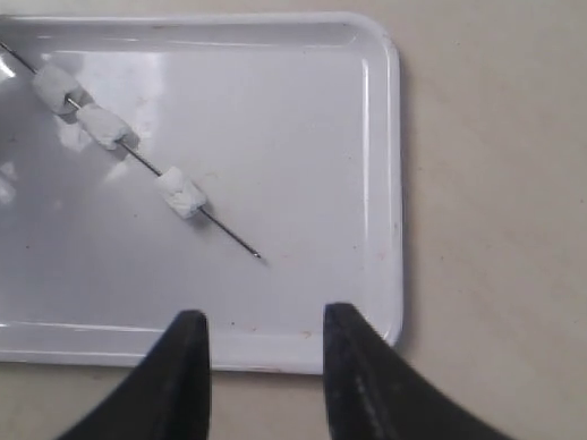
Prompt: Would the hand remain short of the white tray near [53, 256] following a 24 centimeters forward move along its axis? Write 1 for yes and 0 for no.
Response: 0

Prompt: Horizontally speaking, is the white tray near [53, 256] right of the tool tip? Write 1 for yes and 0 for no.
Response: 0

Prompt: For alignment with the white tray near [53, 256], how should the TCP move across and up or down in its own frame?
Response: 11.3 centimeters left, then 6.4 centimeters down

